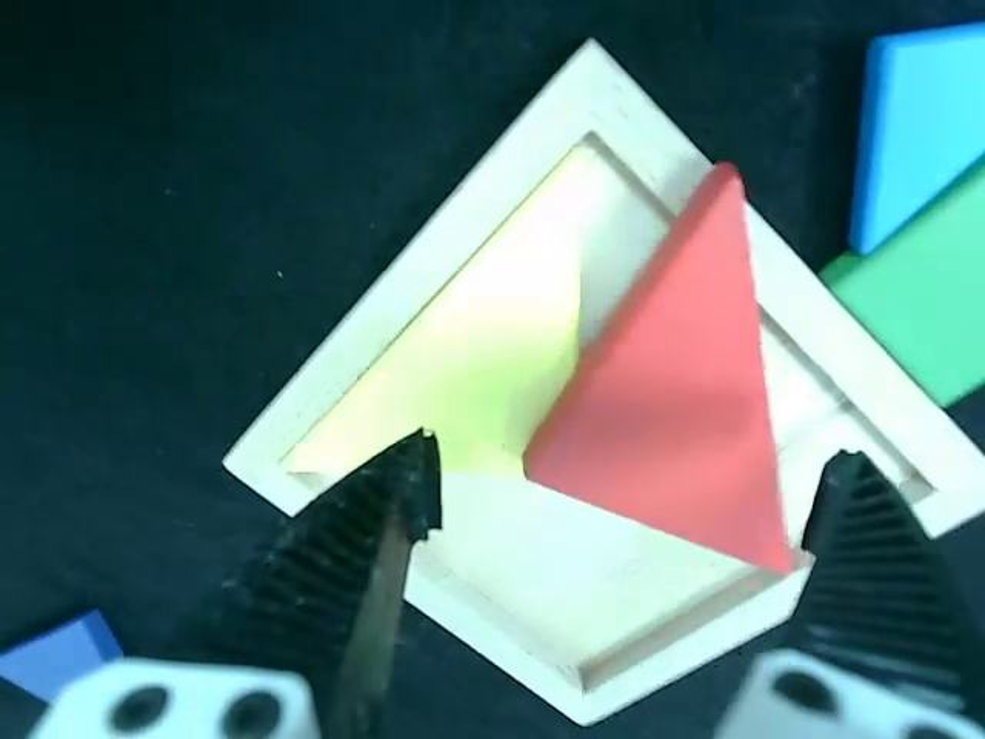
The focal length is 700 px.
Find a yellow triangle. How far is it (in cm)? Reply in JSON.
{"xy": [477, 370], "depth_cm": 15.5}
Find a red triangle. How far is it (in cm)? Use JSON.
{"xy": [657, 434], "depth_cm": 14.5}
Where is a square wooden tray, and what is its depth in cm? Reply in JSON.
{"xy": [590, 604], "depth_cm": 19.1}
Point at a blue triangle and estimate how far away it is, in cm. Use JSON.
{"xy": [921, 134], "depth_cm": 12.3}
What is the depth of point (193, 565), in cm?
19.4
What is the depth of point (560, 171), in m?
0.133
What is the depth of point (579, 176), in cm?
13.3
